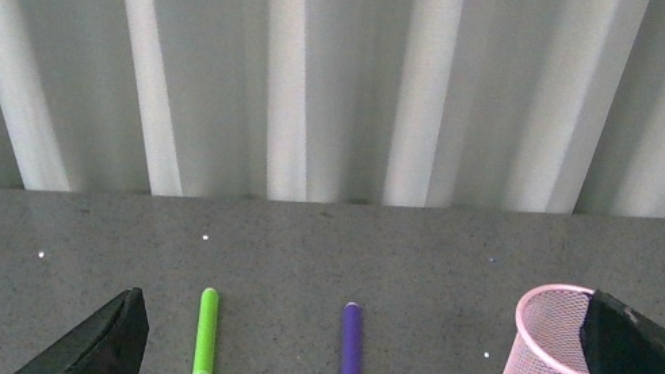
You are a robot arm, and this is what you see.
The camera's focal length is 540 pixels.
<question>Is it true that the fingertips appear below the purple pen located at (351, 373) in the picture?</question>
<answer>no</answer>
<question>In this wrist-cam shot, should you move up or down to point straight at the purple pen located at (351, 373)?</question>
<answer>down</answer>
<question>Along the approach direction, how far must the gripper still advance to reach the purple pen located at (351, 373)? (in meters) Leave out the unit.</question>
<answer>0.227</answer>
